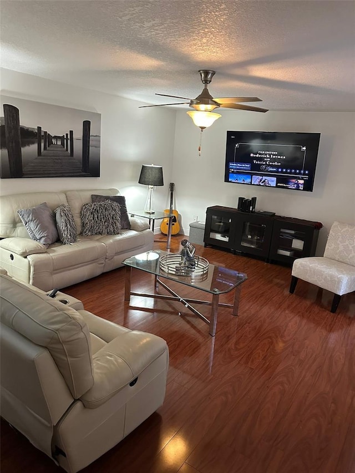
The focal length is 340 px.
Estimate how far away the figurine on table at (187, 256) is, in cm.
344.1
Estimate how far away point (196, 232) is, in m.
5.93
